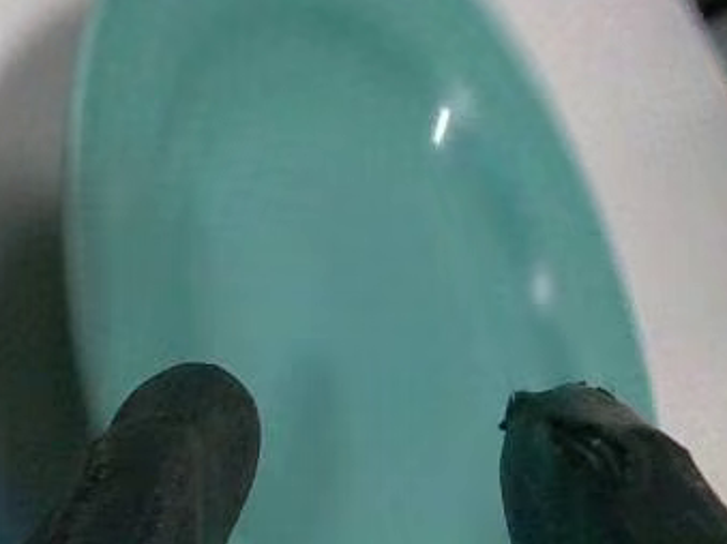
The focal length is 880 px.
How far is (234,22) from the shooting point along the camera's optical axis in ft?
0.554

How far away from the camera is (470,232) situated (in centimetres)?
24.1

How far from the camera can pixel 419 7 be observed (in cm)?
22.2

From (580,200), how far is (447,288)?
5.7 centimetres

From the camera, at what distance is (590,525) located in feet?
0.247

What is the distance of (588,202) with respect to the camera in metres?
0.261

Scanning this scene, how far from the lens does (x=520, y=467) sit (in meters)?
0.094

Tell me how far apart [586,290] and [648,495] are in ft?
0.618

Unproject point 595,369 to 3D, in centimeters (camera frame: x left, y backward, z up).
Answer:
(-6.5, -24.9, -2.8)

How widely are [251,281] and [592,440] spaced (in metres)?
0.093

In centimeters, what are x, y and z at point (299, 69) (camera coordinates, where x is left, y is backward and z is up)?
(1.4, -19.3, 4.4)

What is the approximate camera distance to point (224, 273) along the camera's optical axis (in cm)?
15.8

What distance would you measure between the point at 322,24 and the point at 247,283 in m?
0.068

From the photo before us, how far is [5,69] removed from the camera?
0.137 m

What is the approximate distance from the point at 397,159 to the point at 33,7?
102 millimetres

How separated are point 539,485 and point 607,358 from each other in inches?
6.79

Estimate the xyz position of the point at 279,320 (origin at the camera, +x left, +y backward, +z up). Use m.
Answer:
(0.016, -0.167, -0.009)

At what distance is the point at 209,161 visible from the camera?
163 millimetres
